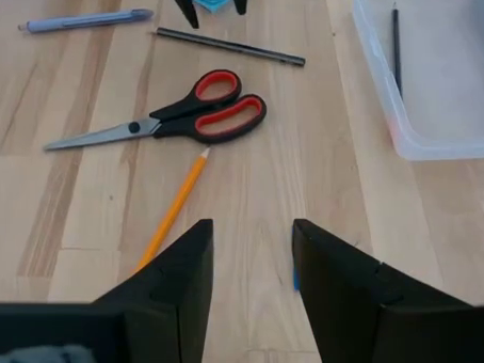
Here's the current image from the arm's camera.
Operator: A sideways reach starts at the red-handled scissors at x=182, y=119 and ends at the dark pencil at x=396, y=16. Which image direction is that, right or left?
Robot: Right
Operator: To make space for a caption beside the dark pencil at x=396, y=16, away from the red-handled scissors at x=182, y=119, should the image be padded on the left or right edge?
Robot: Right
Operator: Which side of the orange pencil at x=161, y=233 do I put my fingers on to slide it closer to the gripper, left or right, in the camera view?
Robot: Left
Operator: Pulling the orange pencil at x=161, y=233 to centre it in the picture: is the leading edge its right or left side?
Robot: Right
